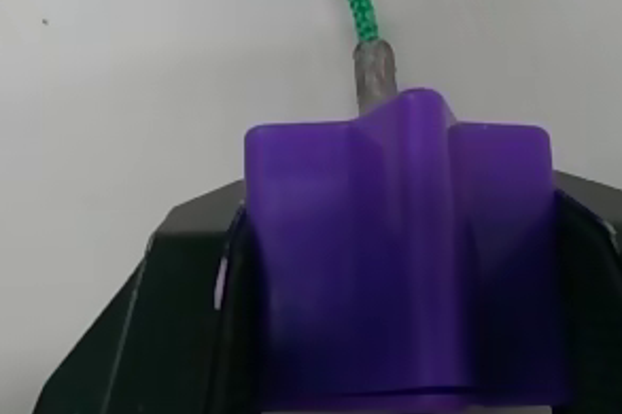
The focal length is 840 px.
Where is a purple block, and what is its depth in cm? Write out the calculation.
Location: (402, 219)
Opposite edges: (394, 97), (414, 411)
Size in pixels = √((414 - 394)² + (411 - 97)²) = 315 px
True size ≈ 2.9 cm
Distance from the camera = focal length · true size / size in pixels = 840 · 2.9 / 315 = 7.7 cm
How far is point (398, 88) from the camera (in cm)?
10.9
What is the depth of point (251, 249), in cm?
8.2
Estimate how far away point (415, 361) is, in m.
0.074
